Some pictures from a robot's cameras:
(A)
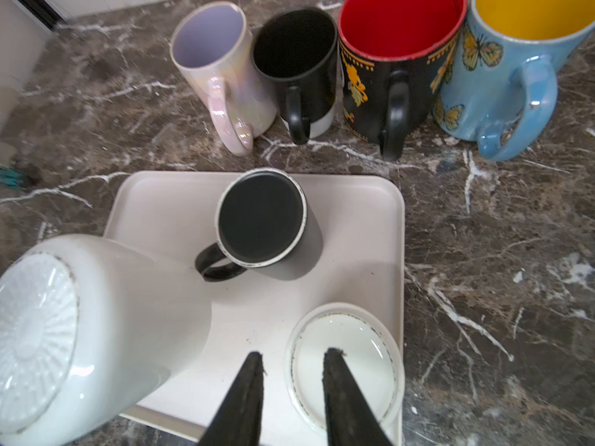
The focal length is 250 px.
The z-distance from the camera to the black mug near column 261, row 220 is 200 mm.
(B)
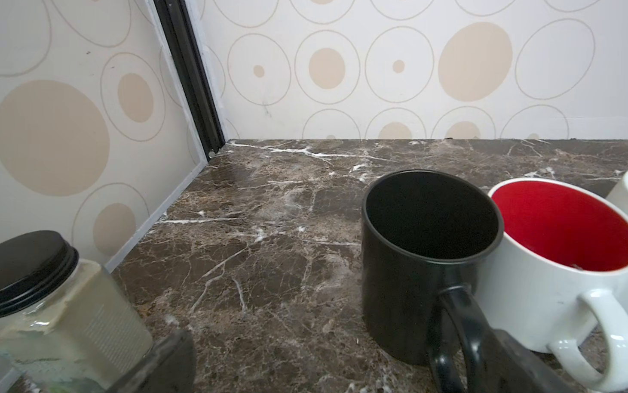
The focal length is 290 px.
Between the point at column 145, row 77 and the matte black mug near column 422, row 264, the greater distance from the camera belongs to the point at column 145, row 77.
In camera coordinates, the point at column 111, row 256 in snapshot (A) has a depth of 121 mm.
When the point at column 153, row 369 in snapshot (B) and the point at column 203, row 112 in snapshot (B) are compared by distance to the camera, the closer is the point at column 153, row 369 in snapshot (B).
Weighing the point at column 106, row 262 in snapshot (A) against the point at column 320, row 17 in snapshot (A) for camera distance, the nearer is the point at column 106, row 262 in snapshot (A).
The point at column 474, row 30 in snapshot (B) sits 381 mm from the camera.
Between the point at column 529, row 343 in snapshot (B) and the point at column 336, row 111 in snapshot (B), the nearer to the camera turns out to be the point at column 529, row 343 in snapshot (B).
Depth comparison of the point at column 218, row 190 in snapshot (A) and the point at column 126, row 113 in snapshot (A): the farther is the point at column 126, row 113 in snapshot (A).
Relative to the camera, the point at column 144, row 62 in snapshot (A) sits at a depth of 450 mm.
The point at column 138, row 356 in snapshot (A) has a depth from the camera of 118 mm.
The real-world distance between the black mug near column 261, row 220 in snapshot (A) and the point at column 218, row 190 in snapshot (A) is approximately 157 mm.
